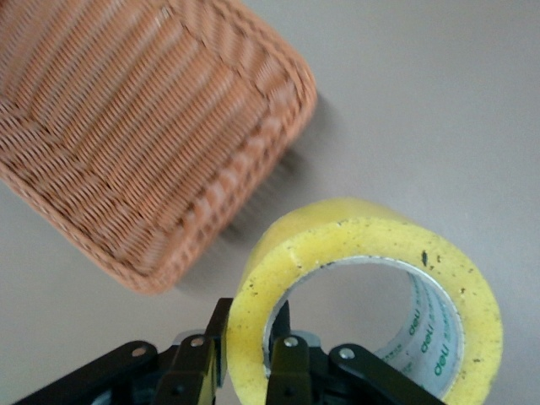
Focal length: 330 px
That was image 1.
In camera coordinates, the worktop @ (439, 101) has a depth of 299 mm.
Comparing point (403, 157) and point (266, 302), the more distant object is point (403, 157).
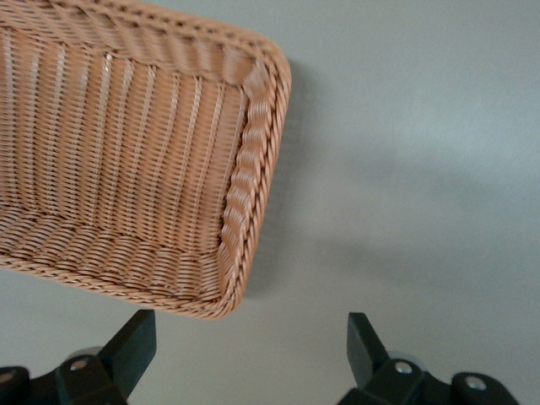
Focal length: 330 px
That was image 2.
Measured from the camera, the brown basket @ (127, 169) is 325 mm away.
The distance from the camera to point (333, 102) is 305 mm.
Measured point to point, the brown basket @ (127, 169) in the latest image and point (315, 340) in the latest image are 276 mm apart.
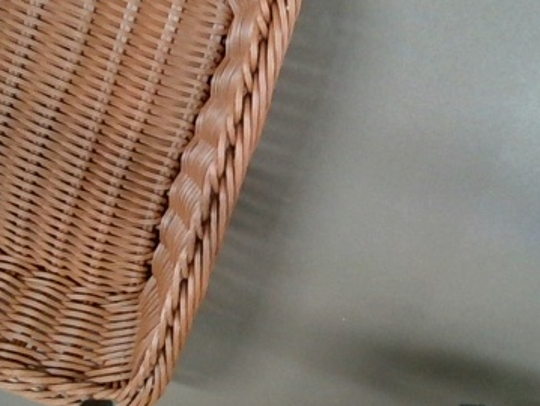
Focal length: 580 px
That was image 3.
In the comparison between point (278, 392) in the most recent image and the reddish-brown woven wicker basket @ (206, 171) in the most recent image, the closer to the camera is the reddish-brown woven wicker basket @ (206, 171) in the most recent image.
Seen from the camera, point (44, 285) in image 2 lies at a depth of 369 mm.
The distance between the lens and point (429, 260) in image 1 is 117 mm.
